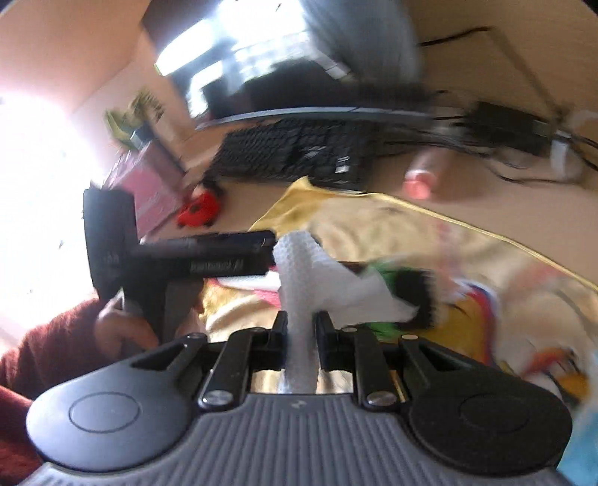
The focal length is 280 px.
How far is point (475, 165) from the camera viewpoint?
29.2cm

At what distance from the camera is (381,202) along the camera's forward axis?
331 mm

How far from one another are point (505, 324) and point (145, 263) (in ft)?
0.951

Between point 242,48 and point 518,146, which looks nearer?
point 518,146

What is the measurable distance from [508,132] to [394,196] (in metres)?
0.184

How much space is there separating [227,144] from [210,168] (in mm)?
67

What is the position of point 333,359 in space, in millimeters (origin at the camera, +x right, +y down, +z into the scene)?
(12, 37, 89)

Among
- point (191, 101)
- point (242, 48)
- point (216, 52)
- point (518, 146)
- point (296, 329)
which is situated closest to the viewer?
point (296, 329)

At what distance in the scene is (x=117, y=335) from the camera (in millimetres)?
188

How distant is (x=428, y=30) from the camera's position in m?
0.261

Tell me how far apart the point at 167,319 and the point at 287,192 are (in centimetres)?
28.4

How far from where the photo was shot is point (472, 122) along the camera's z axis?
29.2cm

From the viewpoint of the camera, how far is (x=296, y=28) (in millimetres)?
263

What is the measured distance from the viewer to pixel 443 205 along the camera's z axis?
28.5 centimetres

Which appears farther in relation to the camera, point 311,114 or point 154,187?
point 154,187

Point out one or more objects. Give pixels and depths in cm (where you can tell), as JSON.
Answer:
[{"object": "white textured cloth", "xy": [299, 262]}, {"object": "yellow printed towel", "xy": [411, 232], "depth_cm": 28.4}]

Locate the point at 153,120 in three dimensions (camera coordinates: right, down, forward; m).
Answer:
(-0.651, -0.584, 1.024)

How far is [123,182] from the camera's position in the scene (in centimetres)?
50.8
